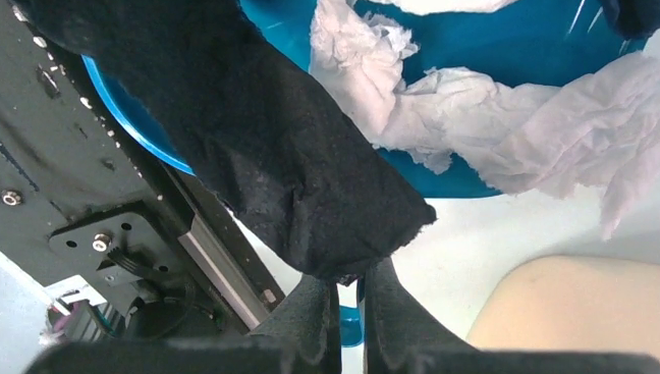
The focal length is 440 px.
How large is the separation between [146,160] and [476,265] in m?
0.237

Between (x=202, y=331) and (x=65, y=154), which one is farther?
(x=202, y=331)

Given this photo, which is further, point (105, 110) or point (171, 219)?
point (171, 219)

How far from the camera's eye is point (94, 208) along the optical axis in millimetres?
281

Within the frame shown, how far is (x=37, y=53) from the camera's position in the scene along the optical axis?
22.5cm

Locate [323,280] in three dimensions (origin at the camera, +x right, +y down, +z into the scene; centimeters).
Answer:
(-0.1, 2.2, 10.3)

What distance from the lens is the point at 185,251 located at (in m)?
0.308

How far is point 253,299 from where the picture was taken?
34.2 centimetres

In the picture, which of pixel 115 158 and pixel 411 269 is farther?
pixel 411 269

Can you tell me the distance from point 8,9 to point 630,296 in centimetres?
39.3

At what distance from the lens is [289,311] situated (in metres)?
0.089

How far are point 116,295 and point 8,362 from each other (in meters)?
0.137

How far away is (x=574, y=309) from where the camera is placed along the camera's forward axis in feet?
0.894

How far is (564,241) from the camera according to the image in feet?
1.008

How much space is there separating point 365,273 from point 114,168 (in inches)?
8.18

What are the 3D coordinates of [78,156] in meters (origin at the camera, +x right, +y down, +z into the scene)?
(-0.142, -0.017, 0.259)

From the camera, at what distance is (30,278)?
31.3 cm
